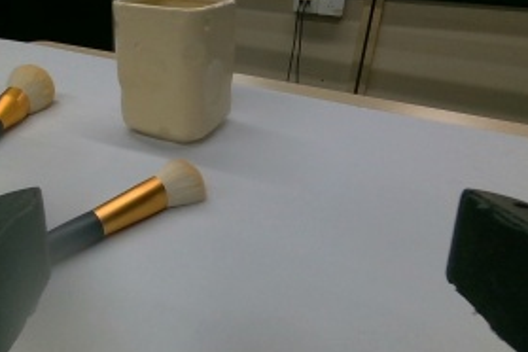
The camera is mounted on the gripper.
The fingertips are 9.4 cm off the table.
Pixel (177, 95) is 4.5 cm above the table.
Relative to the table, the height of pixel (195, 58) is 7.4 cm.
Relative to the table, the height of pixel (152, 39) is 8.5 cm.
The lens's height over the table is 15.7 cm.
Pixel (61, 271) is 0.0 cm above the table.
